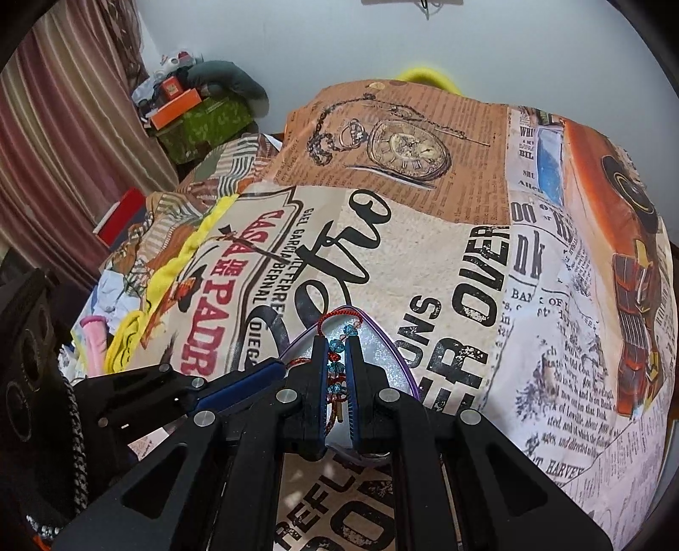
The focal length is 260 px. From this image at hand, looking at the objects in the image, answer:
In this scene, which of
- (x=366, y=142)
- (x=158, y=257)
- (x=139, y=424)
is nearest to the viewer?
(x=139, y=424)

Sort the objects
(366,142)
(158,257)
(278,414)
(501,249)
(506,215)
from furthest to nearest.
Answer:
(158,257)
(366,142)
(506,215)
(501,249)
(278,414)

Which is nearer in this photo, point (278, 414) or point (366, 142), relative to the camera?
point (278, 414)

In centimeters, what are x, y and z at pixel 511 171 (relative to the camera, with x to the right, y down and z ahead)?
(29.4, -17.8, 32.6)

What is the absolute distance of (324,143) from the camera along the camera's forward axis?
375 mm

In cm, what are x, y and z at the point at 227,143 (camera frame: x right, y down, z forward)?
(-41.0, -54.4, 88.6)

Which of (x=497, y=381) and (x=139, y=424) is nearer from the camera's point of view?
(x=139, y=424)

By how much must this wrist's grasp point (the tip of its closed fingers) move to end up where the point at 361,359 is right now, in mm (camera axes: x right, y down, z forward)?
(11, -5, -27)

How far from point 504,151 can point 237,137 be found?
1517 millimetres

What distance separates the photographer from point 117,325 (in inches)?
19.91

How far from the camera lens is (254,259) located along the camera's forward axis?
0.259m

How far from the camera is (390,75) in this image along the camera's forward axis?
0.899 meters

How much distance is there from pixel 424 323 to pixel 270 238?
0.190 meters

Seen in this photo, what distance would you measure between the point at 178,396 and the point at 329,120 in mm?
432

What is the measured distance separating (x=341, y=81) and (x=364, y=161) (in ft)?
3.442

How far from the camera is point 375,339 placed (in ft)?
0.506

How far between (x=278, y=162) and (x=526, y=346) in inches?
15.54

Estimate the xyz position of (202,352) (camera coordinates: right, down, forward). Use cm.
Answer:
(-11.6, 6.5, 21.1)

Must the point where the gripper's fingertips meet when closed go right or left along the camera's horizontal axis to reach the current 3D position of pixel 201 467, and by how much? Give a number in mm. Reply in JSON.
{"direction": "left", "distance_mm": 34}

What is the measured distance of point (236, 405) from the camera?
116mm

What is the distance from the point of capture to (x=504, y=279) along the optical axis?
0.617 feet

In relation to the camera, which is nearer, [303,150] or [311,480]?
[311,480]

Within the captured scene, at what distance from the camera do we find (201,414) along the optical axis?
6.6 cm

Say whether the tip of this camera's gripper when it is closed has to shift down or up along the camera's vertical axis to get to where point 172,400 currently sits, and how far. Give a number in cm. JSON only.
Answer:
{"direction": "down", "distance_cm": 2.6}

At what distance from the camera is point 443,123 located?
1.262ft

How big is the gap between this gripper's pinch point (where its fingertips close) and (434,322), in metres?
0.088

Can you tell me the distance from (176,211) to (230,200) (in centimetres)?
40.0
